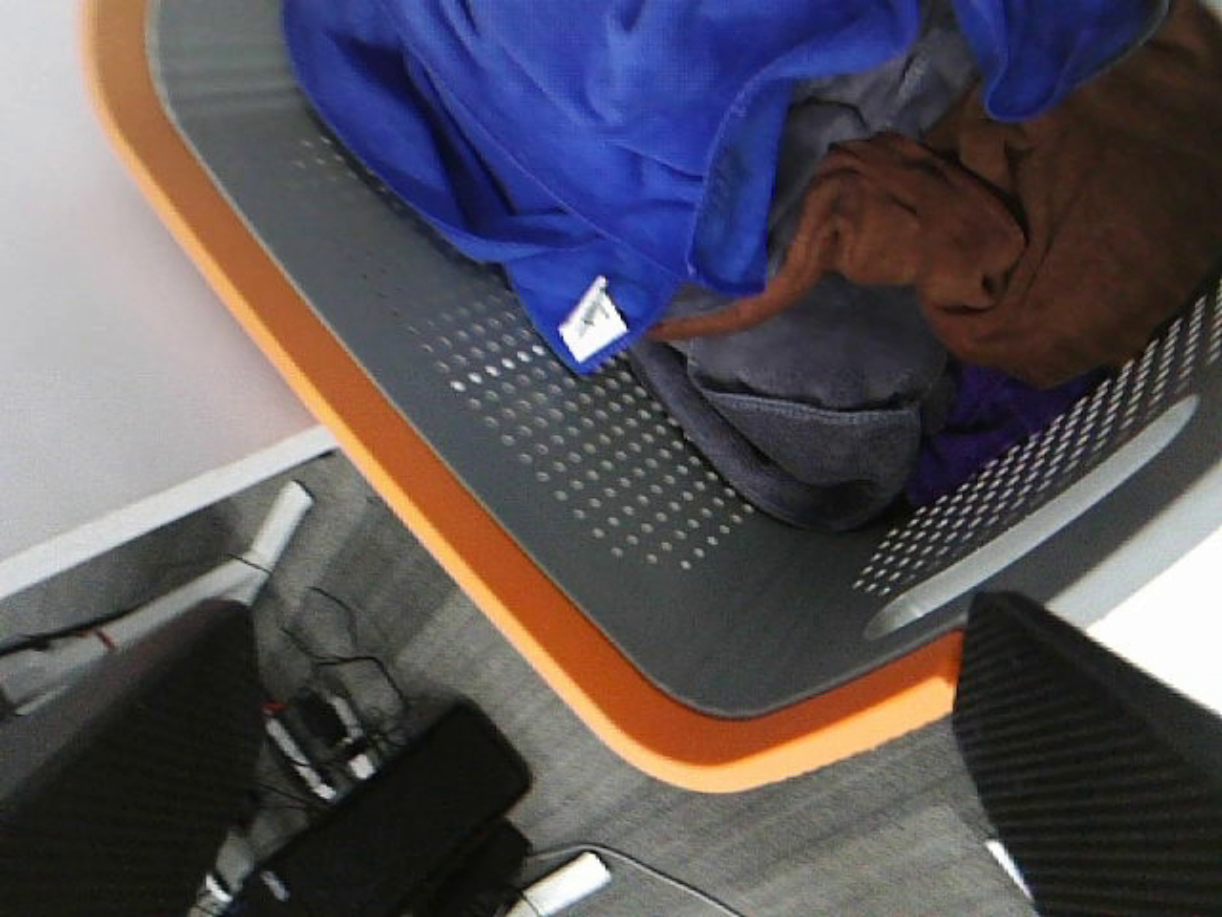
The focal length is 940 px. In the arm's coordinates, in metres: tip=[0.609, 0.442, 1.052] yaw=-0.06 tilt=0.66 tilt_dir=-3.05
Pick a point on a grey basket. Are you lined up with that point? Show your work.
Grey basket: at (575, 480)
Going straight down, the gripper lands at: (1098, 234)
Error right in the picture ≈ -0.142 m
Error up in the picture ≈ -0.102 m
Picture right, in the arm's axes = (cos(yaw), sin(yaw)) = (cos(-0.06), sin(-0.06)) = (0.998, -0.060)
Picture up, in the arm's axes = (-sin(yaw), cos(yaw)) = (0.060, 0.998)
Move = error right × picture right + error up × picture up = -0.142 × (0.998, -0.060) + (-0.102) × (0.060, 0.998) = (-0.148, -0.093) m
Goal = tip + move = (0.609, 0.442) + (-0.148, -0.093) = (0.461, 0.349) m
Length of the move = √((-0.148)² + (-0.093)²) = 0.175 m
Lined up (within 0.02 m)? 0.175 ≥ 0.02, so no
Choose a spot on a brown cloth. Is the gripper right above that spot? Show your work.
Brown cloth: at (993, 230)
Going straight down, the gripper lands at: (1098, 234)
Error right in the picture ≈ -0.032 m
Error up in the picture ≈ -0.003 m
Picture right, in the arm's axes = (cos(yaw), sin(yaw)) = (cos(-0.06), sin(-0.06)) = (0.998, -0.060)
Picture up, in the arm's axes = (-sin(yaw), cos(yaw)) = (0.060, 0.998)
Move = error right × picture right + error up × picture up = -0.032 × (0.998, -0.060) + (-0.003) × (0.060, 0.998) = (-0.032, -0.001) m
Goal = tip + move = (0.609, 0.442) + (-0.032, -0.001) = (0.577, 0.441) m
Length of the move = √((-0.032)² + (-0.001)²) = 0.032 m
Lined up (within 0.02 m)? 0.032 ≥ 0.02, so no
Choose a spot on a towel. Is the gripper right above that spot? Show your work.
Towel: at (575, 134)
Going straight down, the gripper lands at: (1098, 234)
Error right in the picture ≈ -0.187 m
Error up in the picture ≈ 0.017 m
Picture right, in the arm's axes = (cos(yaw), sin(yaw)) = (cos(-0.06), sin(-0.06)) = (0.998, -0.060)
Picture up, in the arm's axes = (-sin(yaw), cos(yaw)) = (0.060, 0.998)
Move = error right × picture right + error up × picture up = -0.187 × (0.998, -0.060) + 0.017 × (0.060, 0.998) = (-0.186, 0.028) m
Goal = tip + move = (0.609, 0.442) + (-0.186, 0.028) = (0.423, 0.470) m
Length of the move = √((-0.186)² + 0.028²) = 0.188 m
Lined up (within 0.02 m)? 0.188 ≥ 0.02, so no
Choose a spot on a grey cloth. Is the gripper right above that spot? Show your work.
Grey cloth: at (821, 402)
Going straight down, the gripper lands at: (1098, 234)
Error right in the picture ≈ -0.074 m
Error up in the picture ≈ -0.072 m
Picture right, in the arm's axes = (cos(yaw), sin(yaw)) = (cos(-0.06), sin(-0.06)) = (0.998, -0.060)
Picture up, in the arm's axes = (-sin(yaw), cos(yaw)) = (0.060, 0.998)
Move = error right × picture right + error up × picture up = -0.074 × (0.998, -0.060) + (-0.072) × (0.060, 0.998) = (-0.078, -0.067) m
Goal = tip + move = (0.609, 0.442) + (-0.078, -0.067) = (0.531, 0.375) m
Length of the move = √((-0.078)² + (-0.067)²) = 0.103 m
Lined up (within 0.02 m)? 0.103 ≥ 0.02, so no
